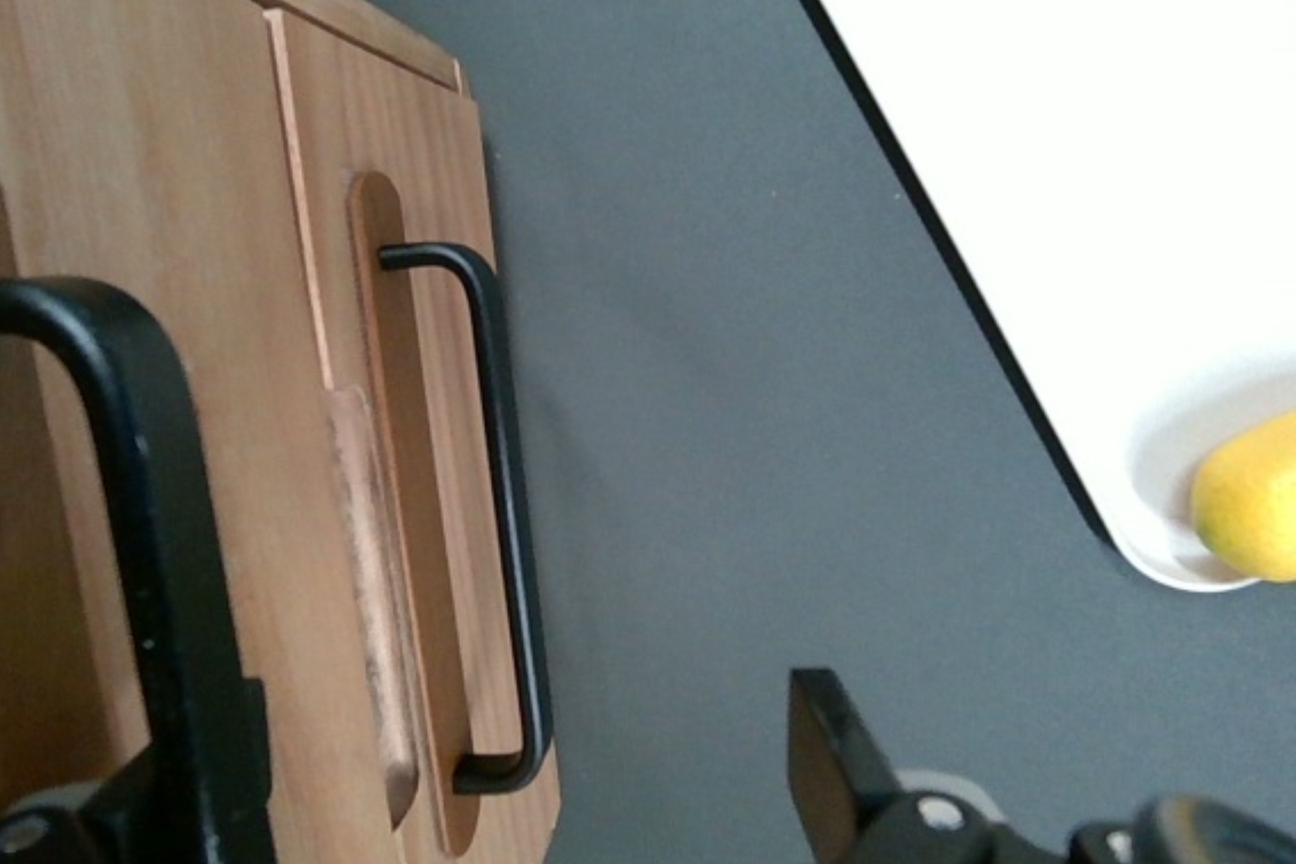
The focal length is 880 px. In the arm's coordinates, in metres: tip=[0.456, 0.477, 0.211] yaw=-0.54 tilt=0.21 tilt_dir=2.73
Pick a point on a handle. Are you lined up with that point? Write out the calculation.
Handle: at (510, 771)
Where the gripper would land: (665, 422)
Offset right in the image ≈ -0.033 m
Offset up in the image ≈ -0.083 m
Image right, in the arm's axes = (cos(yaw), sin(yaw)) = (cos(-0.54), sin(-0.54)) = (0.858, -0.514)
Image up, in the arm's axes = (-sin(yaw), cos(yaw)) = (0.514, 0.858)
Move = offset right · image right + offset up · image up = -0.033 · (0.858, -0.514) + (-0.083) · (0.514, 0.858) = (-0.071, -0.054) m
New position = tip + move = (0.456, 0.477) + (-0.071, -0.054) = (0.385, 0.423) m
Length of the move = √((-0.071)² + (-0.054)²) = 0.089 m
Lined up (within 0.02 m)? 0.089 ≥ 0.02, so no
